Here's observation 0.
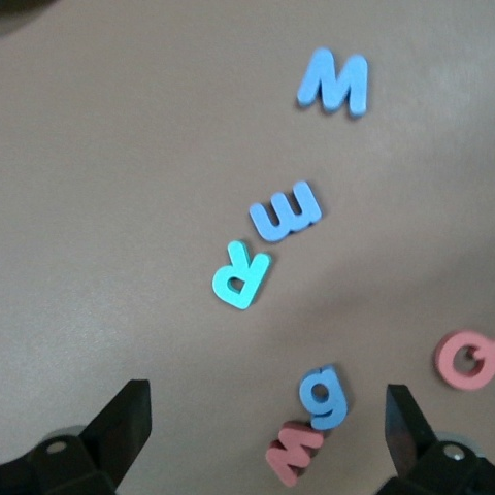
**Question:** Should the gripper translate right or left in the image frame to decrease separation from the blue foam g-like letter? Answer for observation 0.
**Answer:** right

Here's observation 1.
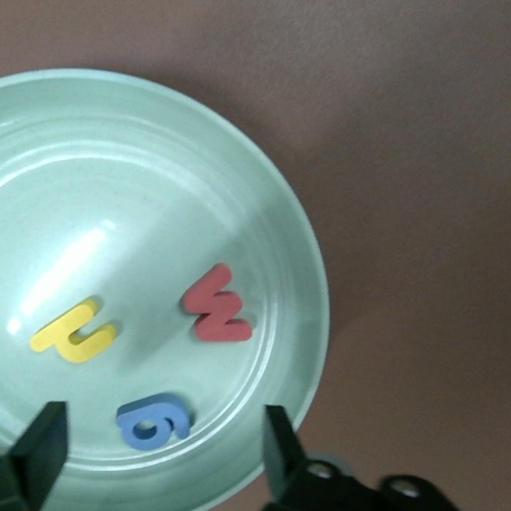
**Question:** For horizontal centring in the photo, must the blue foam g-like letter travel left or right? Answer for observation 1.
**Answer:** right

